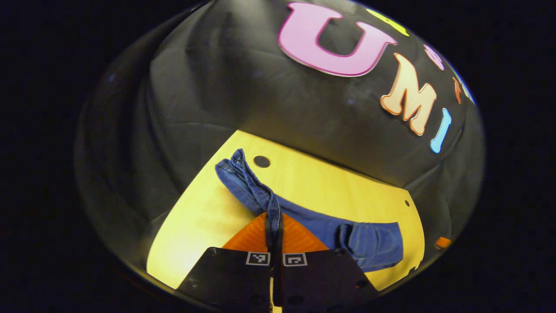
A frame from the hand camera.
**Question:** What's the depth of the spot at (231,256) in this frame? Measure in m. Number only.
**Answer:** 0.060

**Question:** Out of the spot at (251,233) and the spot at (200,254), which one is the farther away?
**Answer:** spot at (200,254)

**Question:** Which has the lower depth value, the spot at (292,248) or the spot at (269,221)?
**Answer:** spot at (292,248)

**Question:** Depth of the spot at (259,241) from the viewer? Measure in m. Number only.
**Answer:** 0.087

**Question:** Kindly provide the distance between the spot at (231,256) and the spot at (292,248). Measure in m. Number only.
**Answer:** 0.043

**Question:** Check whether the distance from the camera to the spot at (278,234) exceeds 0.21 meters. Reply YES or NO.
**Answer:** NO

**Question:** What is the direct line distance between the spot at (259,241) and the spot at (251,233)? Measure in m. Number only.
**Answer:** 0.012

